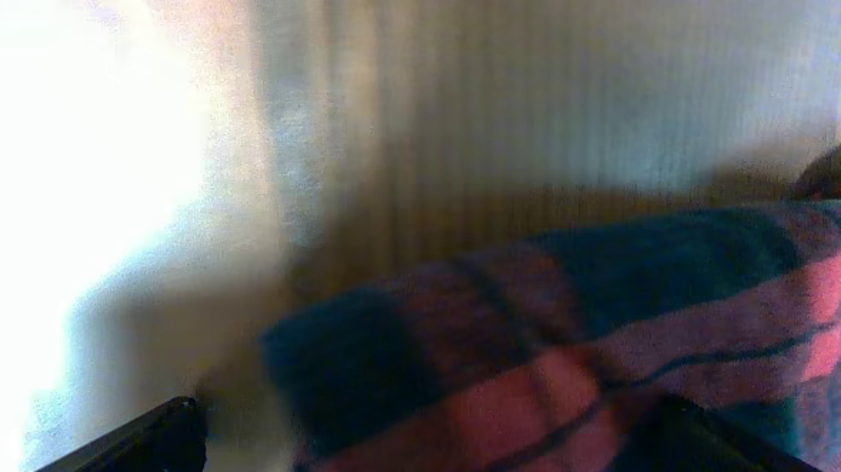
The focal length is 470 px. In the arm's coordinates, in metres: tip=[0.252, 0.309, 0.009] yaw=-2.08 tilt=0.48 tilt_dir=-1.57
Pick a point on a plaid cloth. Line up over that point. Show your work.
Plaid cloth: pixel (559, 385)
Spot straight below the gripper: (414, 421)
Offset right in the image ~ 0.016 m
Offset up in the image ~ 0.016 m
Image right, in the arm's axes = (cos(yaw), sin(yaw)) = (cos(-2.08), sin(-2.08)) = (-0.487, -0.873)
Image up, in the arm's axes = (-sin(yaw), cos(yaw)) = (0.873, -0.487)
Move = offset right * image right + offset up * image up = 0.016 * (-0.487, -0.873) + 0.016 * (0.873, -0.487) = (0.006, -0.022) m
Goal = tip + move = (0.252, 0.309) + (0.006, -0.022) = (0.258, 0.287) m
Length of the move = sqrt(0.006**2 + (-0.022)**2) = 0.023 m
Lined up before the move (within 0.02 m)? 0.023 >= 0.02, so no
